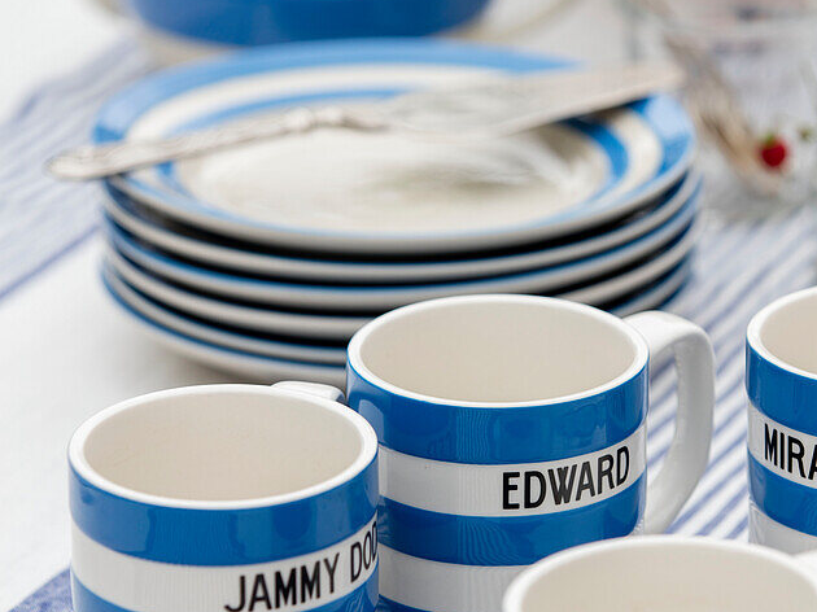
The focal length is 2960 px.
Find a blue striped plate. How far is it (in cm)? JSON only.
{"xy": [388, 165], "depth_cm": 93.2}
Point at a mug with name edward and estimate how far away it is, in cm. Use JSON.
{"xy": [512, 451], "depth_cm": 71.4}
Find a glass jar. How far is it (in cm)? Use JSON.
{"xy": [751, 49], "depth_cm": 100.8}
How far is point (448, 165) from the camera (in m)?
0.935
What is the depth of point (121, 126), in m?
0.918
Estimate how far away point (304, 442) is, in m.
0.726
